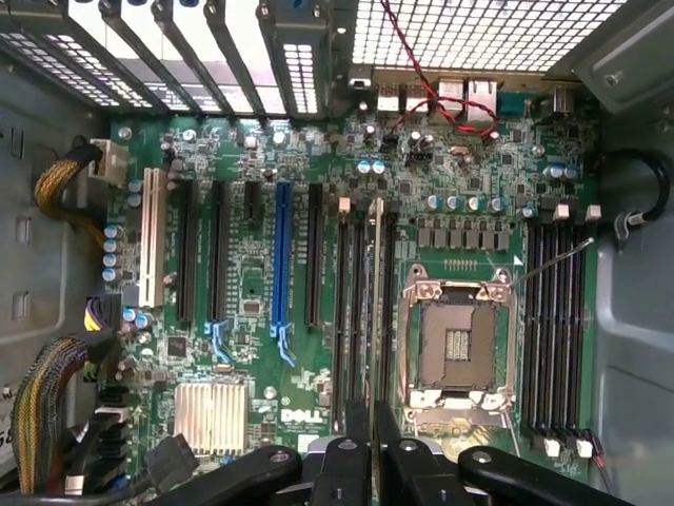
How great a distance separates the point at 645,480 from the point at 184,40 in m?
0.33

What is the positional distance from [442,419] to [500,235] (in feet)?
0.40

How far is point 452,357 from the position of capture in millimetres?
271

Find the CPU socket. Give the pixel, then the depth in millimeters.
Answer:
(458, 342), 271 millimeters

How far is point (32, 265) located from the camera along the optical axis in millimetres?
213

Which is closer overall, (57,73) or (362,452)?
(362,452)

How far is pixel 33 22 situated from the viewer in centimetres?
16.5

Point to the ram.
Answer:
[376, 315]

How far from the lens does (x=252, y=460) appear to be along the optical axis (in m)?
0.09

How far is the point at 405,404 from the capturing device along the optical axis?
0.879 feet

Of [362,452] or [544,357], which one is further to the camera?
[544,357]

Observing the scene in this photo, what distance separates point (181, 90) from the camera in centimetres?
23.2

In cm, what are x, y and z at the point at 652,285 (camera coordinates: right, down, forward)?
(17.9, 1.5, 23.2)

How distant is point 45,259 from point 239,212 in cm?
11.1

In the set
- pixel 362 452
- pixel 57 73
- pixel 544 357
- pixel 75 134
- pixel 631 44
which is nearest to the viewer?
pixel 362 452

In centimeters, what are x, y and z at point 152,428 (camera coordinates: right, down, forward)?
(-12.0, 11.2, 26.9)

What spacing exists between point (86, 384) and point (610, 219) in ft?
1.15

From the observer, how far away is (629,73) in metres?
0.20

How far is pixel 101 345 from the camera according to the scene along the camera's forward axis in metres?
0.21
